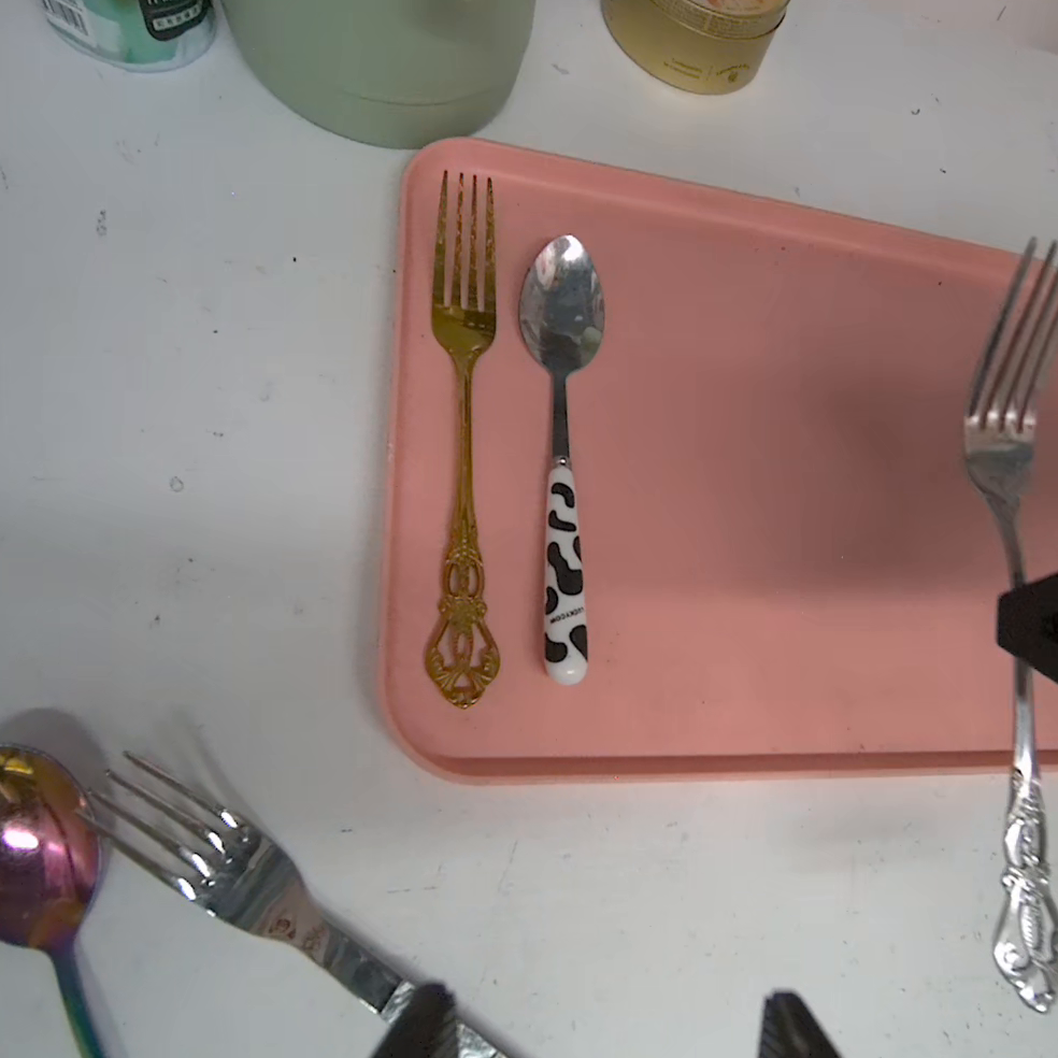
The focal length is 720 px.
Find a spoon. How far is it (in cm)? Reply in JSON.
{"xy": [559, 297], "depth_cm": 30.4}
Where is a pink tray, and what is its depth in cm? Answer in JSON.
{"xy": [796, 575], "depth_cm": 31.2}
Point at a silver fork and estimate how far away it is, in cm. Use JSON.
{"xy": [230, 871], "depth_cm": 22.2}
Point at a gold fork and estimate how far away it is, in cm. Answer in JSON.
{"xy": [467, 306], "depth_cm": 30.6}
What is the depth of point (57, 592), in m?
0.23
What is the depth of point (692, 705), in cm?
28.0
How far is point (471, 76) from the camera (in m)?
0.31
